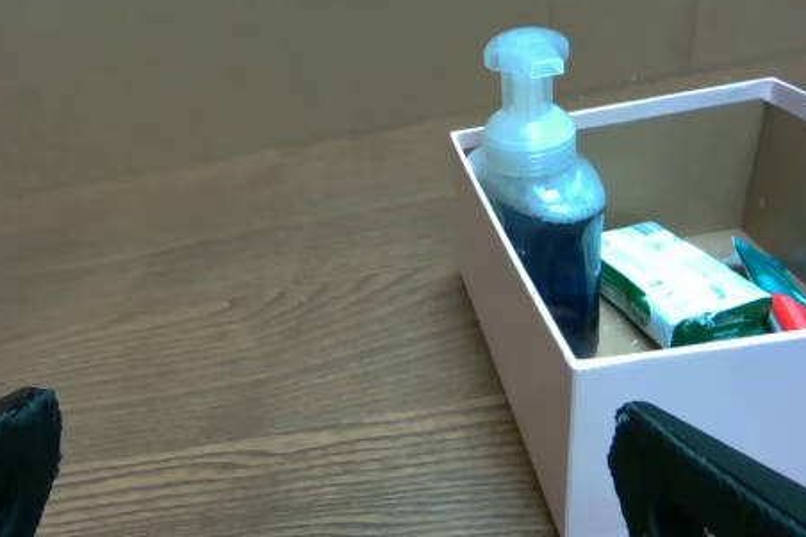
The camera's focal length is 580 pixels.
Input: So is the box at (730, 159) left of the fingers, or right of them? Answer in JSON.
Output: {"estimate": "right"}
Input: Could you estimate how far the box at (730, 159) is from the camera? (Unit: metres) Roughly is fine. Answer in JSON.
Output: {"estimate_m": 0.35}
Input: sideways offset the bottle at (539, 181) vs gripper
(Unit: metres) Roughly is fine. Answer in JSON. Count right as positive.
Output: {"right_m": 0.09}
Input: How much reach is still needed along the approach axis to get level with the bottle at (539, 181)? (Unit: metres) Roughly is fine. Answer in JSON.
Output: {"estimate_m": 0.17}
